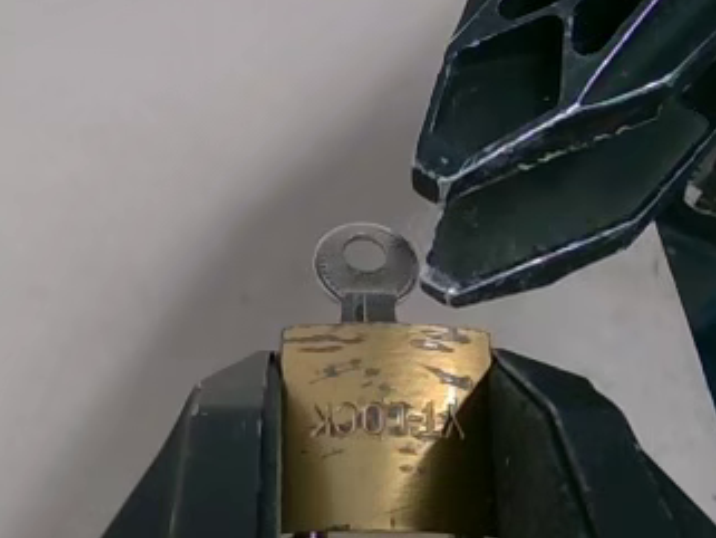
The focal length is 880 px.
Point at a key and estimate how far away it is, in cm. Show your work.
Position in the image: (366, 266)
Edge pixels: (318, 274), (418, 268)
Size in pixels = √((418 − 318)² + (274 − 268)²) = 100 px
True size ≈ 1.2 cm
Depth = focal length × true size / size in pixels = 880 × 1.2 / 100 = 10.6 cm
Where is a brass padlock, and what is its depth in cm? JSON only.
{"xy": [384, 427], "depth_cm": 9.1}
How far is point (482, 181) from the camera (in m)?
0.10
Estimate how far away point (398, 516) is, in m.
0.09
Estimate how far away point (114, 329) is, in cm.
23.7
